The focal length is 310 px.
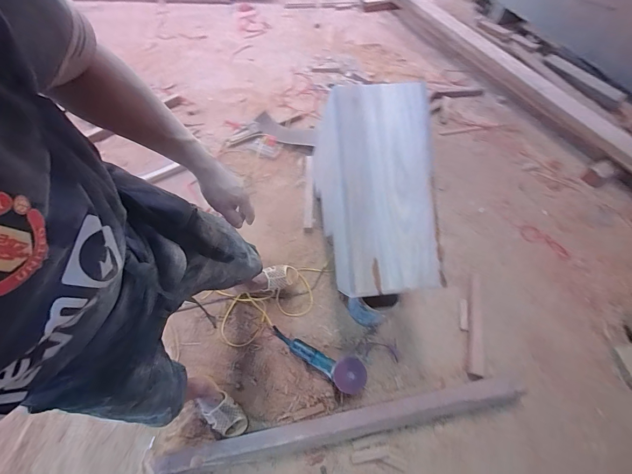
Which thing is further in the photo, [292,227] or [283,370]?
[292,227]

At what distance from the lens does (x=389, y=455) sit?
3.424 feet

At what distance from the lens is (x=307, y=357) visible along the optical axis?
1129 mm

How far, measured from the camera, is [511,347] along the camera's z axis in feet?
4.042

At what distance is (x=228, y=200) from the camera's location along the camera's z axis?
0.549 m

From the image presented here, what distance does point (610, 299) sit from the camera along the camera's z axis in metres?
1.326

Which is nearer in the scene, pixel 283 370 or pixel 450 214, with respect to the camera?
pixel 283 370

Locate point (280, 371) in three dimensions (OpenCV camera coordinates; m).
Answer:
(-0.129, 0.494, 1.148)

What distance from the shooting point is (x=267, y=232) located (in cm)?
144.8

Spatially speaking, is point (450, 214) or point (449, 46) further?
point (449, 46)

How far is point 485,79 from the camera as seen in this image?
2106mm

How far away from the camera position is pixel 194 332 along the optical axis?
3.994 ft

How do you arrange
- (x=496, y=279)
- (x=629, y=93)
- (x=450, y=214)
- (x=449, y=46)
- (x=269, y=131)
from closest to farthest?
(x=496, y=279) < (x=450, y=214) < (x=269, y=131) < (x=629, y=93) < (x=449, y=46)

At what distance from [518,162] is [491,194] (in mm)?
311

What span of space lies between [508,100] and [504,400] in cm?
178.2

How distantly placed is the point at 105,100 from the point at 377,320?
3.290 feet

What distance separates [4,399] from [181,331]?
1000 mm

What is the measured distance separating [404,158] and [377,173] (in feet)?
0.306

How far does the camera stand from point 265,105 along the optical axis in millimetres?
1929

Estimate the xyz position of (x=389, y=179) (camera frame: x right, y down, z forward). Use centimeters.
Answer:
(22.2, -17.3, 94.5)

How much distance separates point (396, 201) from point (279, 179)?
0.849m

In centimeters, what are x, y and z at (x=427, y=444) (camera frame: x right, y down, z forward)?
(38.0, 70.9, 107.0)

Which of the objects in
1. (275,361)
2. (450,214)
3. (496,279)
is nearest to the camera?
(275,361)
